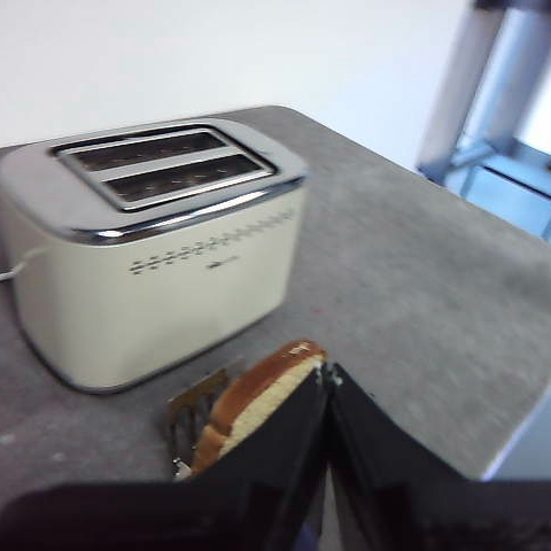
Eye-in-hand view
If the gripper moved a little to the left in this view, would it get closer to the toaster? yes
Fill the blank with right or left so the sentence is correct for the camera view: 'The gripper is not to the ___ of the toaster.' left
